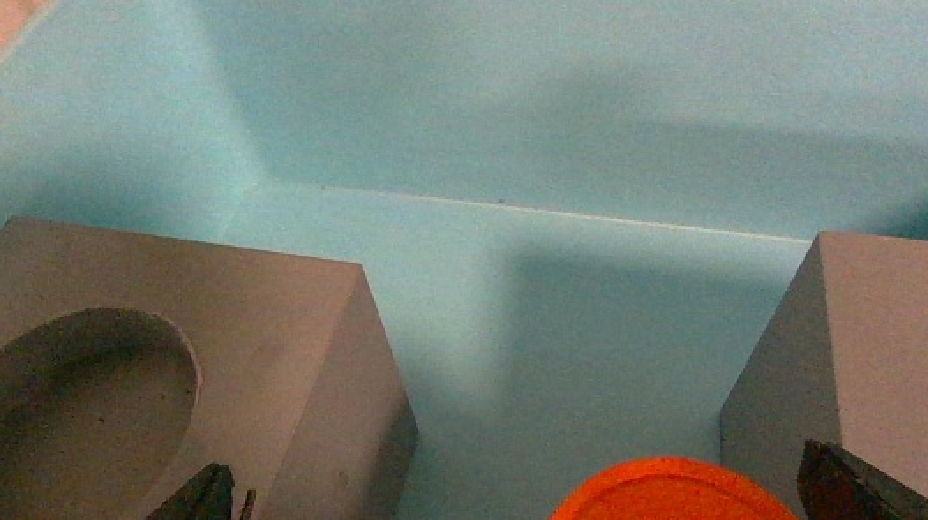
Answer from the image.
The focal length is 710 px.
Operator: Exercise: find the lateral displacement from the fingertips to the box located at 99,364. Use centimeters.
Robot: left: 8.1
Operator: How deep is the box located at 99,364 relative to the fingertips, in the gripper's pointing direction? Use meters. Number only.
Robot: 0.051
